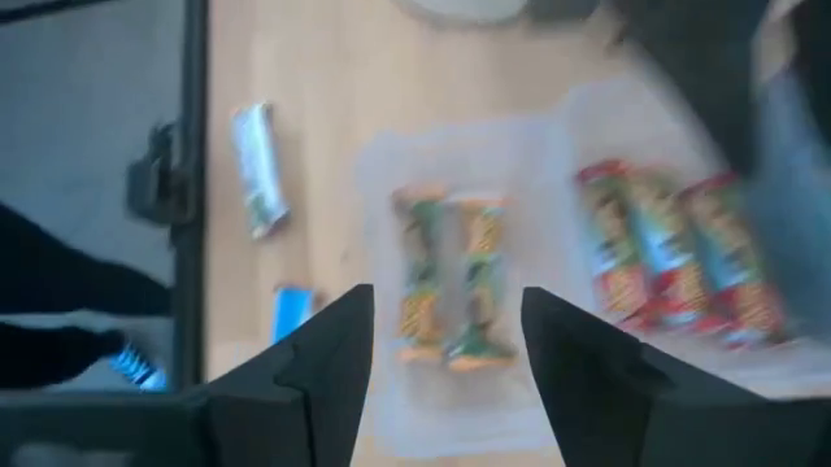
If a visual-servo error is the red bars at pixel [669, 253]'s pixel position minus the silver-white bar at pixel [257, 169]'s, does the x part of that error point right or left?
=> Right
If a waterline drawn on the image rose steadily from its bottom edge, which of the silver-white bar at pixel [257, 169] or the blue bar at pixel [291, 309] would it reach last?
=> The silver-white bar
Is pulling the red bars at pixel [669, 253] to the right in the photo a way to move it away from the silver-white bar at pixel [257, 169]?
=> Yes
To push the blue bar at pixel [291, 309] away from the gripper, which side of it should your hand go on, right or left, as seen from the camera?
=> Right
